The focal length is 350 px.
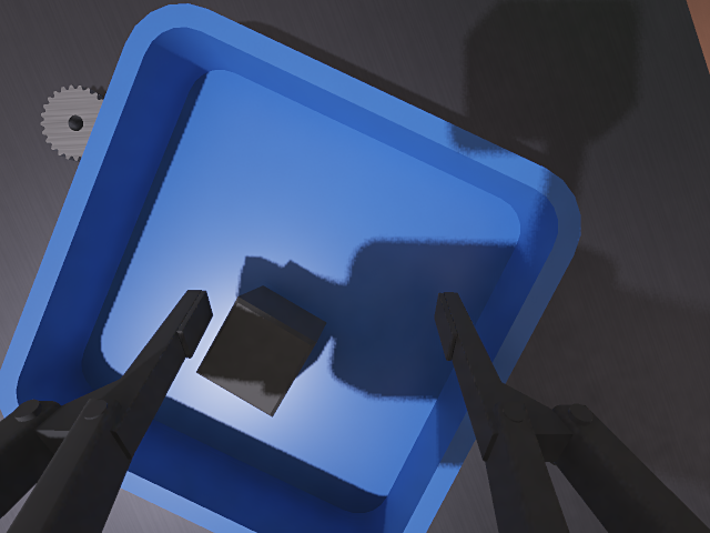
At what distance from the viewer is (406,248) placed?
14.2cm

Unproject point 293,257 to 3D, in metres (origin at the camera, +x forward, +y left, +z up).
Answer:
(0.145, 0.026, 0.004)

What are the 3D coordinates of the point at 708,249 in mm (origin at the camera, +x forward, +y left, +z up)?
(140, -143, 7)

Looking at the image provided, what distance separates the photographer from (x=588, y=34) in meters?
0.136

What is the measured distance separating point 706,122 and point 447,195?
10.5 cm

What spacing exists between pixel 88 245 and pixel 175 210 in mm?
33

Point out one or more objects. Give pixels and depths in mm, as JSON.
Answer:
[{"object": "gear", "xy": [71, 120], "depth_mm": 140}, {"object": "tray", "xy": [311, 223], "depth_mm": 143}, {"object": "cube", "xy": [261, 348], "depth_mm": 117}]

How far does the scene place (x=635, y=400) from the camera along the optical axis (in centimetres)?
14.6

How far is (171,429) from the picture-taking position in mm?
152

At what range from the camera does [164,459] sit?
0.136 meters

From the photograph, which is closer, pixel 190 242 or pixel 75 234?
pixel 75 234

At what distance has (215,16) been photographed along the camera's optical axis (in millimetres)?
111

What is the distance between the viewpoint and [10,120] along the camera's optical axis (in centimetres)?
14.8

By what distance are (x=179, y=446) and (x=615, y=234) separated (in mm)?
200

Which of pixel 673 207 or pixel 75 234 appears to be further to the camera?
pixel 673 207

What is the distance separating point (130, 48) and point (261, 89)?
4.4 centimetres

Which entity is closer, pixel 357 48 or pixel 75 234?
pixel 75 234

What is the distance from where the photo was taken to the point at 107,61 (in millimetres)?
145
